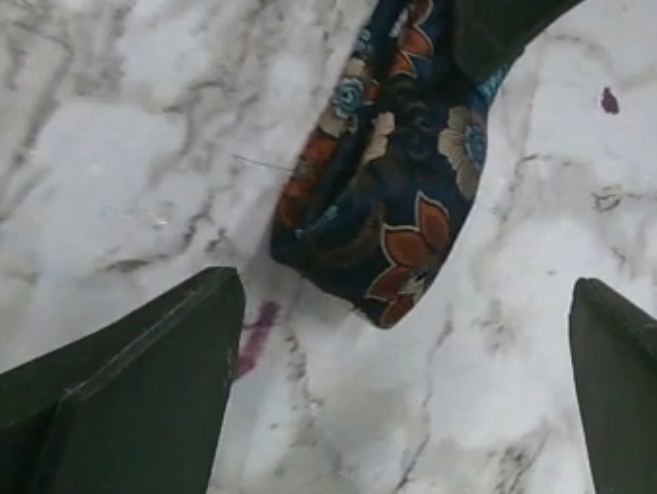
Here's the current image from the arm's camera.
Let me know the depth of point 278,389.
Approx. 20.0 cm

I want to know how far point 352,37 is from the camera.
Approx. 20.6 cm

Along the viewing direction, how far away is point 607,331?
Approx. 11.1 cm

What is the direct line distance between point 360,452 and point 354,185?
Approx. 7.7 cm

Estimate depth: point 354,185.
Approx. 17.8 cm

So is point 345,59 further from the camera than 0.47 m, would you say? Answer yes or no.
No

